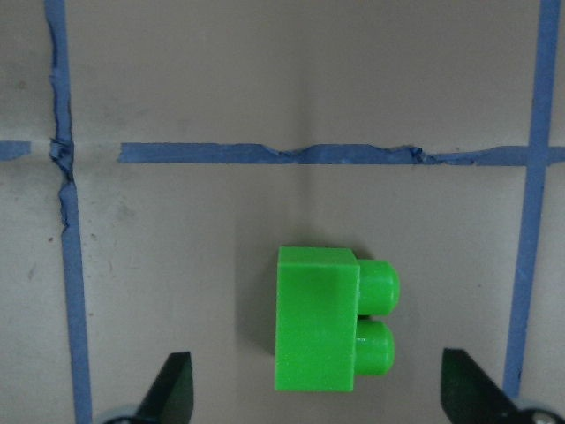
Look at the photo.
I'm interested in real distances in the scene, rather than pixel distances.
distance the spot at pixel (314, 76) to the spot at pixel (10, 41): 15.1 cm
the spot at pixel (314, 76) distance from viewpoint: 20.2 cm
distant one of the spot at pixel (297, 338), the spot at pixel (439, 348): the spot at pixel (439, 348)
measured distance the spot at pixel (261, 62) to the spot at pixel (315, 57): 2.6 cm
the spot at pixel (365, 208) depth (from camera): 21.2 cm
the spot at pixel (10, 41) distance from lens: 20.0 cm
